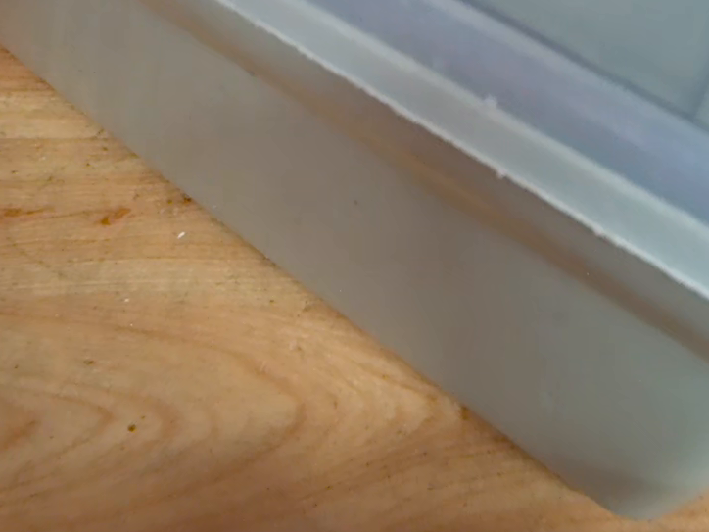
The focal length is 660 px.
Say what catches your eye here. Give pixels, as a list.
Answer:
- clear lidded box [517, 24]

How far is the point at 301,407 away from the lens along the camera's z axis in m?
0.181

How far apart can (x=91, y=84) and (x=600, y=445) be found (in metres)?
0.178

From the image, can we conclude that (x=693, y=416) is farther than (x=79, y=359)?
No

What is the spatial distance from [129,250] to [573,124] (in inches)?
6.67

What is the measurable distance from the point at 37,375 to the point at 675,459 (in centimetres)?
16.2

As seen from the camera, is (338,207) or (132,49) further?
(132,49)

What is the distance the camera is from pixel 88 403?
187mm

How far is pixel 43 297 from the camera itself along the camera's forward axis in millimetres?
207

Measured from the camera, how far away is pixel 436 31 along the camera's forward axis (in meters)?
0.082

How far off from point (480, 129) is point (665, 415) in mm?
61

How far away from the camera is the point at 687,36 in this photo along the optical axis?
77 millimetres

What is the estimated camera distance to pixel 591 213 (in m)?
0.075

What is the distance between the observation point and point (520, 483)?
0.164 meters

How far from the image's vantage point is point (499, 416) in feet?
0.519

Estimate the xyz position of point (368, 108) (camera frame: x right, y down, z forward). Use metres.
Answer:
(0.003, -0.021, 0.093)

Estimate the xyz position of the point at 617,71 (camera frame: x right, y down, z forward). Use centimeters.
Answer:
(3.7, -2.5, 8.6)

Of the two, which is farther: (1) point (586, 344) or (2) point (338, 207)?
(2) point (338, 207)
